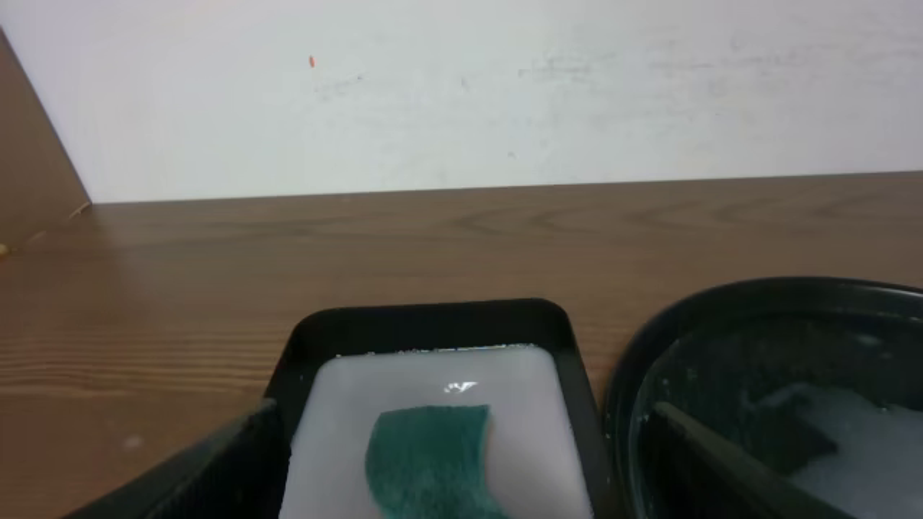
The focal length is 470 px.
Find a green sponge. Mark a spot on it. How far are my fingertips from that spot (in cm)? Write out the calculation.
Where the fingertips would meet: at (461, 426), depth ~ 9.5 cm
Green sponge: at (424, 454), depth ~ 24.3 cm
Forward = object depth - fingertip depth = 24.3 - 9.5 = 14.8 cm
Right of the fingertips ~ -2.1 cm
Down from the fingertips ~ 6.7 cm
Distance = sqrt(forward**2 + right**2 + down**2) = sqrt(14.8**2 + (-2.1)**2 + 6.7**2) = 16.4 cm
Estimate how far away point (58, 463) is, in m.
0.287
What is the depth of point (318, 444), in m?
0.284
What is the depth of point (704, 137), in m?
0.571
